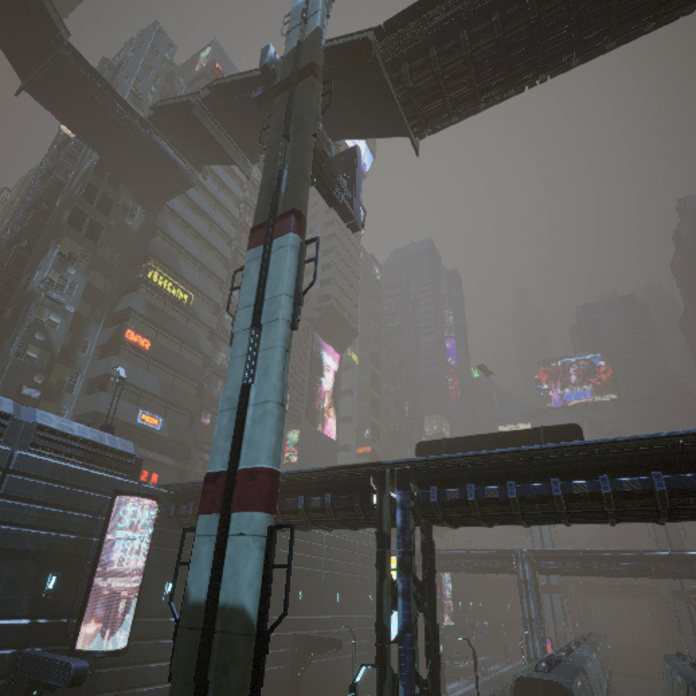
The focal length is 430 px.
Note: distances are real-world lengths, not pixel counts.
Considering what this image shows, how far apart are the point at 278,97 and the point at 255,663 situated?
21.0 meters

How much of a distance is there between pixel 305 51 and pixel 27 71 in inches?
909

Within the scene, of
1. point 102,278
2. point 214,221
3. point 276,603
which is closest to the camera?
point 276,603

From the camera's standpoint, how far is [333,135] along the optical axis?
88.7 feet

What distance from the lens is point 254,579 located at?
30.3 feet

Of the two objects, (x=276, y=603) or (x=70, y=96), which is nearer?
(x=276, y=603)

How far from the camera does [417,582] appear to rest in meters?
15.1

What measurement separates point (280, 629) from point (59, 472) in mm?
18171

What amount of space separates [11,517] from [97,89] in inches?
1170

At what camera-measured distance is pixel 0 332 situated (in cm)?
2834

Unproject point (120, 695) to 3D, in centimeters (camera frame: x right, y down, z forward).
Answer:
(-1002, 1529, 1737)

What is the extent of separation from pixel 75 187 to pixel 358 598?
42229 mm

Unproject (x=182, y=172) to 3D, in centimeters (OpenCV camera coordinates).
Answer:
(-1381, -1434, 3603)

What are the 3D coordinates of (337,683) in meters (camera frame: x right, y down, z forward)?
(-0.82, 26.03, 31.51)

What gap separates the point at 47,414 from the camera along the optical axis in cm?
1862

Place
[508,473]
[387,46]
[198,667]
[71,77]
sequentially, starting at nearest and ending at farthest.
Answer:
[198,667]
[508,473]
[387,46]
[71,77]

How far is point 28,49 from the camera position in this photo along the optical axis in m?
29.4

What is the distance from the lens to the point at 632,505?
12997 mm

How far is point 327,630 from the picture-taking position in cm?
3155

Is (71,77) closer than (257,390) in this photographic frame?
No

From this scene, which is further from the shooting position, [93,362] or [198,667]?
[93,362]

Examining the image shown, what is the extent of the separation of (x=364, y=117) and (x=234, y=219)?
29192mm

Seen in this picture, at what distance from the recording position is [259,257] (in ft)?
48.5
